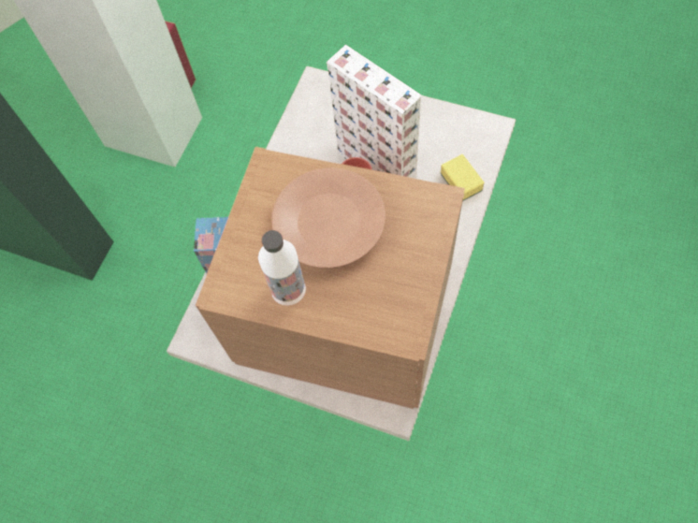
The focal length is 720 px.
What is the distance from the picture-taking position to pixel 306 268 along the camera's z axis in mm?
1181

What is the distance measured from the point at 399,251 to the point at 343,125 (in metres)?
0.42

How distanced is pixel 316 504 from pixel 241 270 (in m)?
1.26

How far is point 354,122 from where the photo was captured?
1.46 meters

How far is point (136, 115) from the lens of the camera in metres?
2.52

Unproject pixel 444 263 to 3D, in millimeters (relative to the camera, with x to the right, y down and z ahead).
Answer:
(155, 3, 1172)

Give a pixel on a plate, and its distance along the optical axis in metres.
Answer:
[329, 216], 1.217 metres

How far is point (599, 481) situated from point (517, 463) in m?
0.24

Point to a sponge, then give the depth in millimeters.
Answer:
(462, 176), 1546 millimeters

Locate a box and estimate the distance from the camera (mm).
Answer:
(373, 114), 1376 mm

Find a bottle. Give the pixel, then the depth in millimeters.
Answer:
[282,268], 1041 millimeters

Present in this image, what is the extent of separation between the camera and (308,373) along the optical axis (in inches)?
52.90

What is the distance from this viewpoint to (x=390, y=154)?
1.45 metres

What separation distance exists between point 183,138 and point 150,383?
37.56 inches

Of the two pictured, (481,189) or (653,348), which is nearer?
(481,189)

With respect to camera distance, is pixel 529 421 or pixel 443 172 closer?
pixel 443 172

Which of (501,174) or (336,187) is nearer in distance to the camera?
(336,187)

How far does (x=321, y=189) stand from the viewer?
1.24m

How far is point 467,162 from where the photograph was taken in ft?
5.12

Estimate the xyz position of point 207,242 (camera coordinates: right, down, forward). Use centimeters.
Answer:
(-26.2, -3.5, 133.3)

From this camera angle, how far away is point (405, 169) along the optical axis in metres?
1.48
